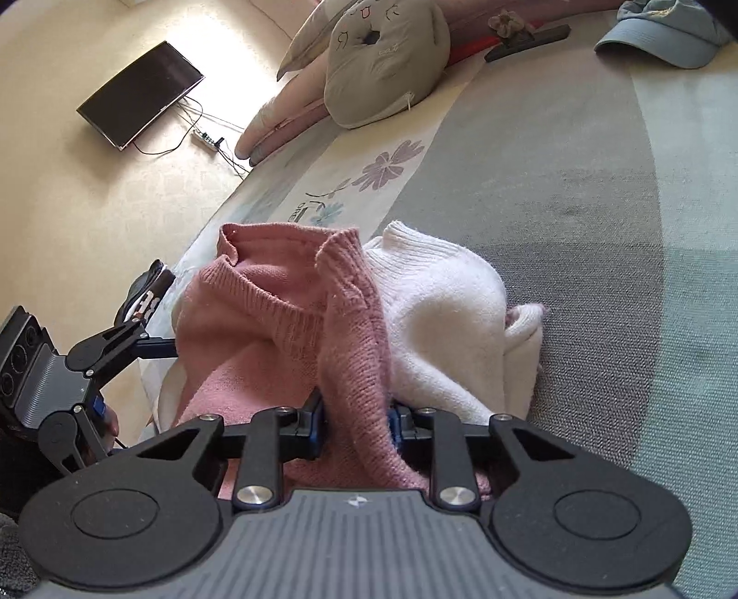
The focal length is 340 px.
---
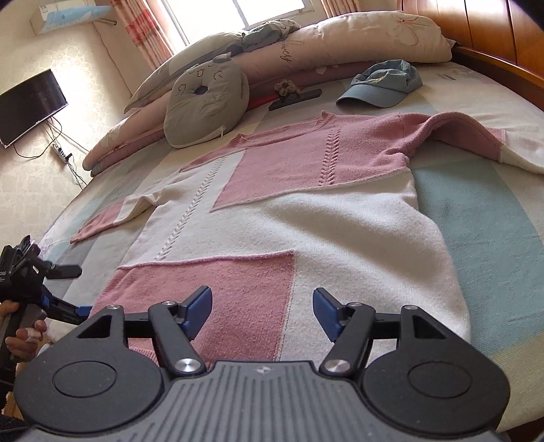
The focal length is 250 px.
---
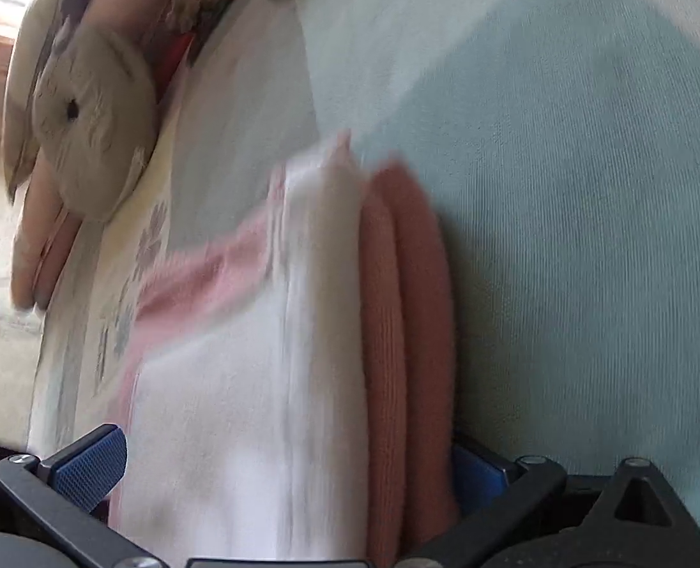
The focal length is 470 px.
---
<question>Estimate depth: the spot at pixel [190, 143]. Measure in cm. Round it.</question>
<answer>Approx. 48 cm.</answer>
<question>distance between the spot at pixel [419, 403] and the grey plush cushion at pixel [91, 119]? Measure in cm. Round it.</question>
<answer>Approx. 71 cm.</answer>
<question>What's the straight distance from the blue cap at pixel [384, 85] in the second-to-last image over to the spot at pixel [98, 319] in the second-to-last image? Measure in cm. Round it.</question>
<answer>Approx. 61 cm.</answer>
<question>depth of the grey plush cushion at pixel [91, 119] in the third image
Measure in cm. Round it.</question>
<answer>Approx. 63 cm.</answer>
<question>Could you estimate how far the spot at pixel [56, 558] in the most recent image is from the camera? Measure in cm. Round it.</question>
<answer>Approx. 5 cm.</answer>
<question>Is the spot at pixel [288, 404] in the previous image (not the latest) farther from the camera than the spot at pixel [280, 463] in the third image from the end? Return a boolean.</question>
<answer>False</answer>
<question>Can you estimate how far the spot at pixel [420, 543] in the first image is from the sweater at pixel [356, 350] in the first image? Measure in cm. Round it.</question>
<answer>Approx. 7 cm.</answer>
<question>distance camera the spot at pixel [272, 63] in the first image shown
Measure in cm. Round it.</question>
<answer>Approx. 194 cm.</answer>
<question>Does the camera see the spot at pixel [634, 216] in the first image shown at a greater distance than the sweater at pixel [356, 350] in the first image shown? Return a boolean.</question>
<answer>True</answer>
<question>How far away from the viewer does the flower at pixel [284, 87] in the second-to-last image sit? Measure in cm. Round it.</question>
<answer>Approx. 65 cm.</answer>
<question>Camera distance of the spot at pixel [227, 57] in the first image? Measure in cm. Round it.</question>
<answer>Approx. 173 cm.</answer>
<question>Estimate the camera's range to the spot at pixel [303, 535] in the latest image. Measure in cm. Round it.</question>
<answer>Approx. 11 cm.</answer>
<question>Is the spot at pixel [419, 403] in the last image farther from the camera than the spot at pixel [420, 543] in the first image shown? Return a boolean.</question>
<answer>True</answer>
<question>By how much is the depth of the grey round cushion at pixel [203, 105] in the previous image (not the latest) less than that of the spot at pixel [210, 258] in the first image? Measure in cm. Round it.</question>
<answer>12 cm.</answer>
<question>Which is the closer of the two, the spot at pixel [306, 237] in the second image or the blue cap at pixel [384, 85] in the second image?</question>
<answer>The spot at pixel [306, 237] in the second image.</answer>
